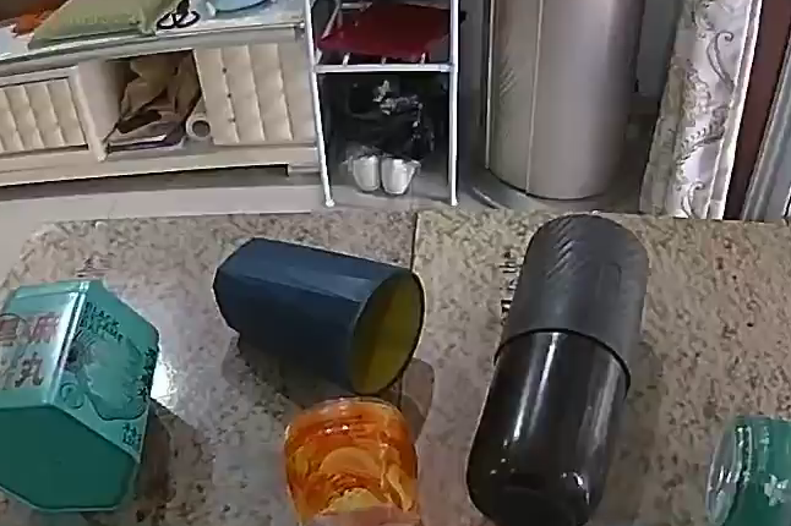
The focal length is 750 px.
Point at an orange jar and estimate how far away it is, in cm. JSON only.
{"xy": [345, 453], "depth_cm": 34.9}
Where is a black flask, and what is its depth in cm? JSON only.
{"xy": [550, 425], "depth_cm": 35.4}
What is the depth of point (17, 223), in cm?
180.3
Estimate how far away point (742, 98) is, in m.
1.420
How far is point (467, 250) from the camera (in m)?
0.532
